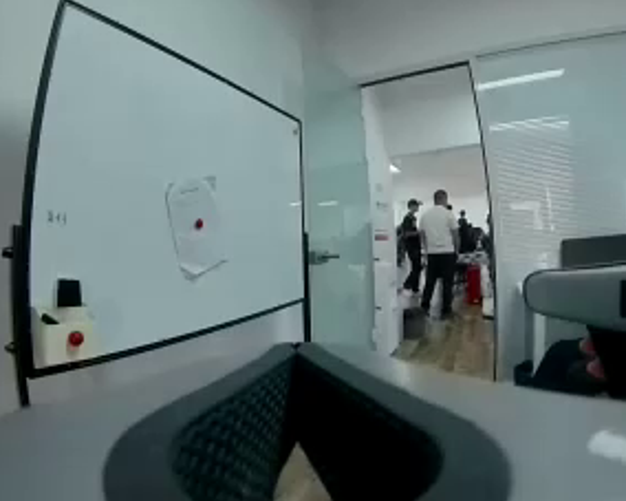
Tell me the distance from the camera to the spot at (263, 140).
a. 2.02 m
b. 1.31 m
b
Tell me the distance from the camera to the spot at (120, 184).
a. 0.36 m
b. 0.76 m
b
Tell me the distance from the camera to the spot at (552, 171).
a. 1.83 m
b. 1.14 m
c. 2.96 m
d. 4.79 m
a
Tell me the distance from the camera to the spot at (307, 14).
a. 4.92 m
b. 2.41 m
b
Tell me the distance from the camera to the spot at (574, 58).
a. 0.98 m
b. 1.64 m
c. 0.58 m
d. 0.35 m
b
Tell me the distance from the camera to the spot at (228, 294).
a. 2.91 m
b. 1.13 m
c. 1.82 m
b
